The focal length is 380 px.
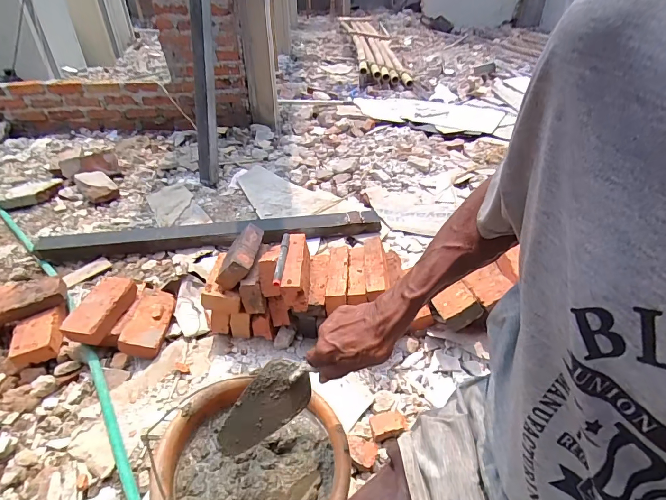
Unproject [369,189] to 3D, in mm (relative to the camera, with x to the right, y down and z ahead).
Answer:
(137, -224, 1420)

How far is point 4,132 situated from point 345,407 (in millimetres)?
2452

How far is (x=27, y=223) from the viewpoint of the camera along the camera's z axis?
1.329 meters

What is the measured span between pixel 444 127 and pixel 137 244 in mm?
1647

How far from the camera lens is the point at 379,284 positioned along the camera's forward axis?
29.46 inches

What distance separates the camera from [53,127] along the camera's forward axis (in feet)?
6.925

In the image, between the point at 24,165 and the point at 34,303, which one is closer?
the point at 34,303

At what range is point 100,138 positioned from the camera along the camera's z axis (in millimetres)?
1976

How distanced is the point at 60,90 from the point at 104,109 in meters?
0.205

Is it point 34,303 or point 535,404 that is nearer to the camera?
point 535,404

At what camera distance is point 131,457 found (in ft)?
2.165

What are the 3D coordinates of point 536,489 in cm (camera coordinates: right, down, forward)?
(13.6, 16.0, 25.4)

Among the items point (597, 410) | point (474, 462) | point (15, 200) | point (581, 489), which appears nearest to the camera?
point (597, 410)

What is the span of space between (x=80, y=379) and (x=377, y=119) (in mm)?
1961

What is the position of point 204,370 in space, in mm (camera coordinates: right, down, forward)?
(-268, 250, 793)

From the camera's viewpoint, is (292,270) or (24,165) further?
(24,165)

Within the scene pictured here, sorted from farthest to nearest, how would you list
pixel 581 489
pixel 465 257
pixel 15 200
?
1. pixel 15 200
2. pixel 465 257
3. pixel 581 489

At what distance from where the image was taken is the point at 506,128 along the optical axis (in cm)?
200.4

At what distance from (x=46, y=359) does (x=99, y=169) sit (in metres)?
0.981

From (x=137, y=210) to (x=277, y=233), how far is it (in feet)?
1.953

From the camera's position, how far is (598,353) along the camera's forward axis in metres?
0.185

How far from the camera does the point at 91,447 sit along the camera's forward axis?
2.210ft

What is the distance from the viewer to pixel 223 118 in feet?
6.731
